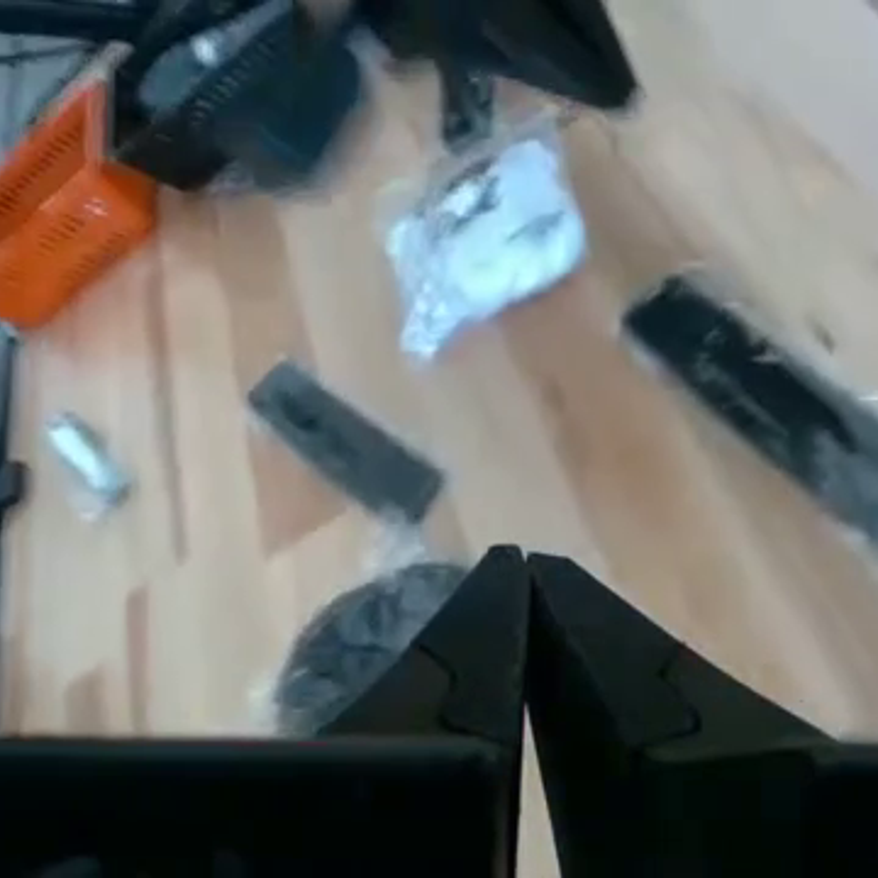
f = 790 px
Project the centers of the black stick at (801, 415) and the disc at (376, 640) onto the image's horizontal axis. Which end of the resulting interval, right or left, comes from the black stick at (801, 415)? right
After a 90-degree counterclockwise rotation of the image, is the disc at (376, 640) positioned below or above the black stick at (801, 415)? below
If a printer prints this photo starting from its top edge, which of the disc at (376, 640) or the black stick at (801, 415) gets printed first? the black stick
